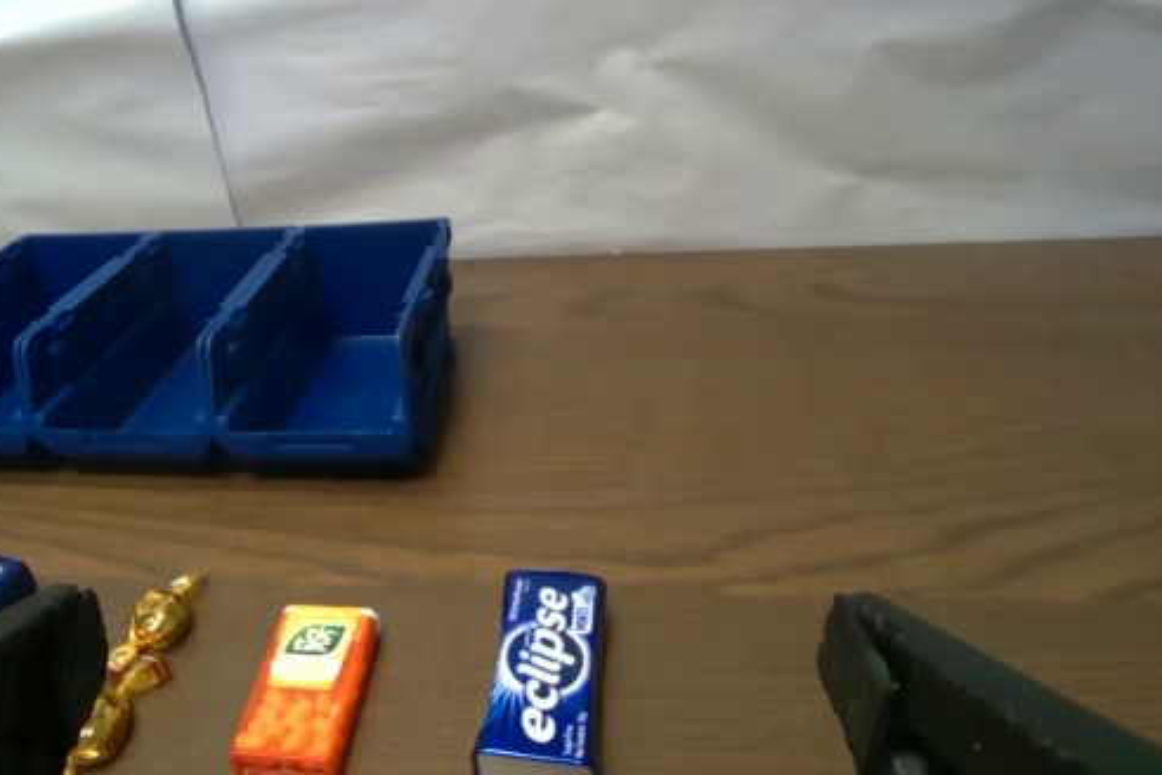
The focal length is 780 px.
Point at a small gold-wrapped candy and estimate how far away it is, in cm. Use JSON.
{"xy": [105, 736], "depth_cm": 8.9}
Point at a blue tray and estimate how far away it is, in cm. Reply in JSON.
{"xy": [246, 346], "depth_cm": 40.3}
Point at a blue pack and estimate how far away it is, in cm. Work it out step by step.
Position in the image: (539, 731)
Endpoints: (496, 671), (600, 676)
Size in the image = sqrt((600 - 496)^2 + (676 - 671)^2) = 104 px
Real size: about 3.5 cm
Distance from the camera = focal length * real size / size in the image = 780 * 3.5 / 104 = 26.2 cm
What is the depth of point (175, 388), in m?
0.482
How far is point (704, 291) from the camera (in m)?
0.542
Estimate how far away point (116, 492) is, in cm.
40.5
